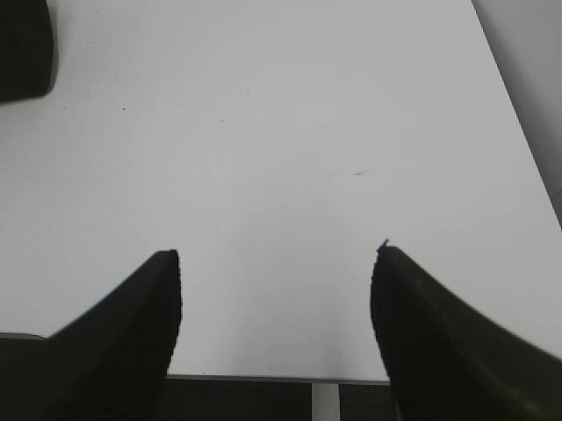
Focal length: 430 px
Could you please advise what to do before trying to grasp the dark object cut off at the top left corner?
Move the camera to see it fully
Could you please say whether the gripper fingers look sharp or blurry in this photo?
Blurry, out of focus
Check which of point (351, 83) and point (183, 194) is farther from the camera. Use a full sentence.
Comparing how far point (351, 83) and point (183, 194) are from the camera, the farther is point (351, 83).
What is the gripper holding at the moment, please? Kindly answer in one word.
Nothing
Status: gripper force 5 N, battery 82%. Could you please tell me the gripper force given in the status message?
The gripper force is 5 N.
Between the spot at (25, 48) and point (252, 267), what's closest to the camera? Use a full sentence.
The nearer to the camera, of the spot at (25, 48) and point (252, 267), is point (252, 267).
Report the depth value at point (35, 29). Use a full sentence.
The camera is separated from point (35, 29) by 38.4 centimeters.
